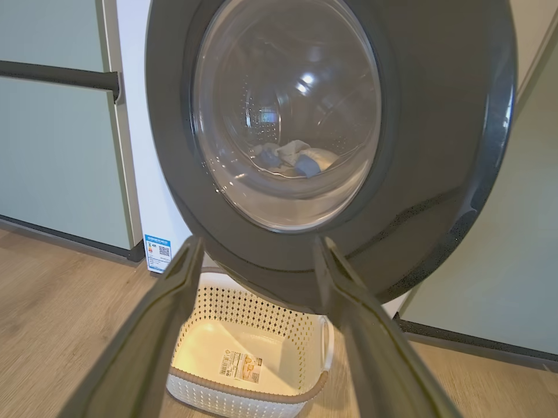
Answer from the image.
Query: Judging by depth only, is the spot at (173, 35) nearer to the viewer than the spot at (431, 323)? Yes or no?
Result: Yes
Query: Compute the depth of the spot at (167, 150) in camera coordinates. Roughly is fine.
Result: 0.49m
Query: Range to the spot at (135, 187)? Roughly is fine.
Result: 0.60m
